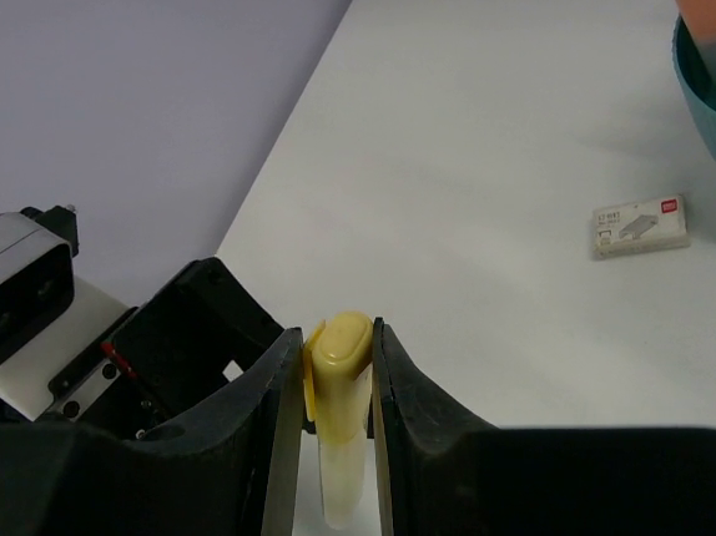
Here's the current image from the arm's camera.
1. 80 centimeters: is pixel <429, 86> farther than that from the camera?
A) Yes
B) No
B)
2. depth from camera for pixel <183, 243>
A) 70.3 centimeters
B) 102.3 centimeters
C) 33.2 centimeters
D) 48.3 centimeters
A)
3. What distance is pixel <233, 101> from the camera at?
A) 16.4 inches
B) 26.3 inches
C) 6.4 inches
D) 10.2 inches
B)
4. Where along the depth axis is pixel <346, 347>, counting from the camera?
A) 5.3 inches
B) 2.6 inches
A)
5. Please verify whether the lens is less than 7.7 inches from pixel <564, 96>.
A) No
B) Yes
A)
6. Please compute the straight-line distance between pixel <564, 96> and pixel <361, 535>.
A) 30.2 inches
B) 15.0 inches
B)
